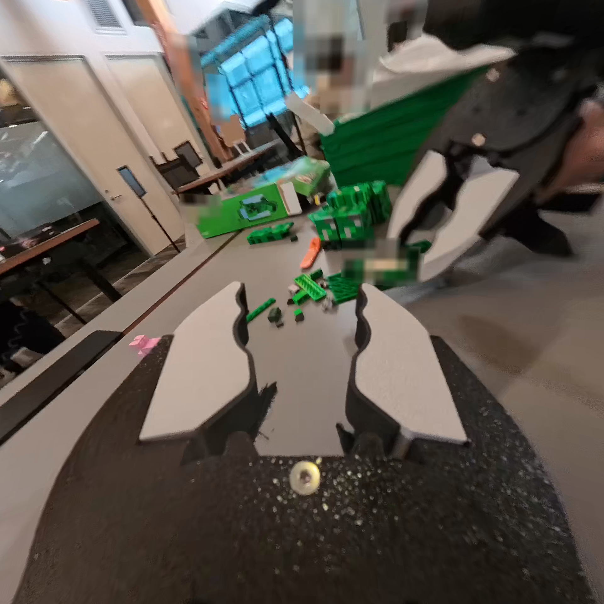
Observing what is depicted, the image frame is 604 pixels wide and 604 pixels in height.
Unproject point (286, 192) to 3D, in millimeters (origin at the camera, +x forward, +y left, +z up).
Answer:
(517, 32, 224)

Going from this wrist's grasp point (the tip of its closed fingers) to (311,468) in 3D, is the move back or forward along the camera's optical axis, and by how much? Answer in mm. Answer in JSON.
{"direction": "back", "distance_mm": 92}

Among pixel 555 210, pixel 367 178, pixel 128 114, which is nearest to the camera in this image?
pixel 555 210

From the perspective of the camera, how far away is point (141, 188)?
9.141ft

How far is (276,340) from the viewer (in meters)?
0.252

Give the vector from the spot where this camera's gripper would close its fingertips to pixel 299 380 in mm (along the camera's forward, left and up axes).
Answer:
(59, 3, -72)

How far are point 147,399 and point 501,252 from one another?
0.952ft

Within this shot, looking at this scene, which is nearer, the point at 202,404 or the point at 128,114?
the point at 202,404

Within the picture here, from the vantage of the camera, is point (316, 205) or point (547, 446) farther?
point (316, 205)

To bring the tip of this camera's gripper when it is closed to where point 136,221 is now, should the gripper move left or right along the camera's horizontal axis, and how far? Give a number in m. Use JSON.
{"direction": "left", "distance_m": 2.439}

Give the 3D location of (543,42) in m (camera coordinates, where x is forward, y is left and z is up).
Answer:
(0.131, -0.125, 0.134)

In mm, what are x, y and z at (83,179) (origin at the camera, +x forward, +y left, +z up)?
(3208, 2770, 1547)

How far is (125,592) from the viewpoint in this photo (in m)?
0.037

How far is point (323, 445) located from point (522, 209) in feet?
0.692

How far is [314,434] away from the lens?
16.6 cm

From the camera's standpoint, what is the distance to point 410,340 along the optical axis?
89 millimetres

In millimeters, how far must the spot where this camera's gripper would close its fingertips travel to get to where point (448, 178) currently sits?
150

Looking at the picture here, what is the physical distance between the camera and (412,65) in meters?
0.342

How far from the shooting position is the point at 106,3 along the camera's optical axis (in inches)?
132.19

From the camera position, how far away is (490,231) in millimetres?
171

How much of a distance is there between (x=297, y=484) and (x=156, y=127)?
17.582 feet

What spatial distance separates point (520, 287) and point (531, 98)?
12.4cm

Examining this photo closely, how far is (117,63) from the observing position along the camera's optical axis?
11.589 feet

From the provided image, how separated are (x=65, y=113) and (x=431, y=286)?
469.4 cm

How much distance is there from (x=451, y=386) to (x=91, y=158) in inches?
182.42

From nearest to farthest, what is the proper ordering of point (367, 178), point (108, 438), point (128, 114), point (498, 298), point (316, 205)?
point (108, 438), point (498, 298), point (367, 178), point (316, 205), point (128, 114)

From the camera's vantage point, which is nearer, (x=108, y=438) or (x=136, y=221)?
(x=108, y=438)
